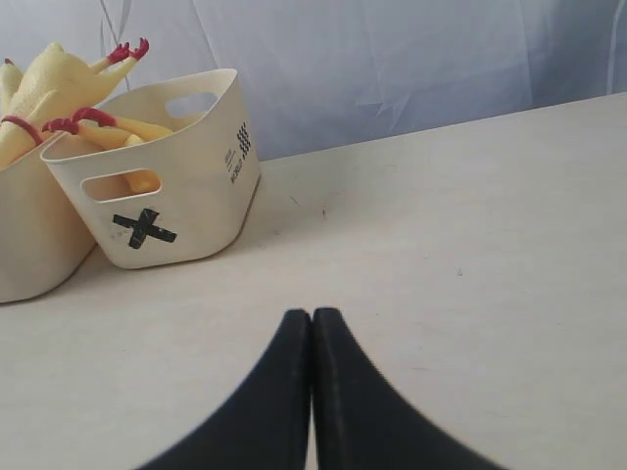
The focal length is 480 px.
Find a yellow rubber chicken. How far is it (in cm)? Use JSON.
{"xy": [116, 132], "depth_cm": 54.5}
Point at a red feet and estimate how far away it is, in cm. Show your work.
Location: (85, 113)
Opposite edges: (73, 114), (115, 119)
Size in pixels = √((115 - 73)² + (119 - 114)²) = 42 px
True size ≈ 4.2 cm
Distance from the camera = focal length × true size / size in pixels = 480 × 4.2 / 42 = 48.0 cm
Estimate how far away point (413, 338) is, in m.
0.360
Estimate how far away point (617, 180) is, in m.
0.467
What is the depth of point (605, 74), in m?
0.722
